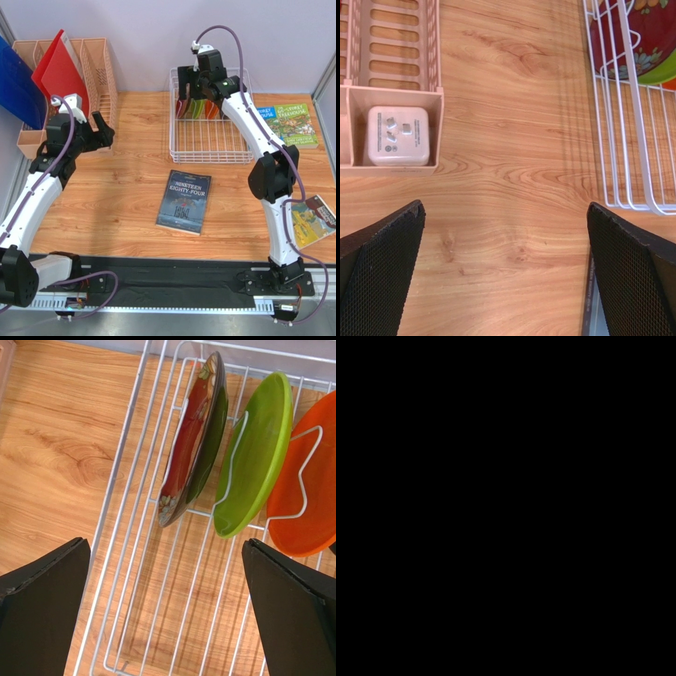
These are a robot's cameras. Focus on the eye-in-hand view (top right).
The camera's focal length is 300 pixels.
(1) fingertips to the white plug at column 398, row 135, forward component along the approach axis only?
Solution: ~13.2 centimeters
(2) Is the gap between the fingertips and the dark red plate at column 652, row 29 smaller than 20 centimeters?
Solution: No
(3) Where does the white plug at column 398, row 135 sit laterally compared with the fingertips?
Solution: 10.5 centimeters left
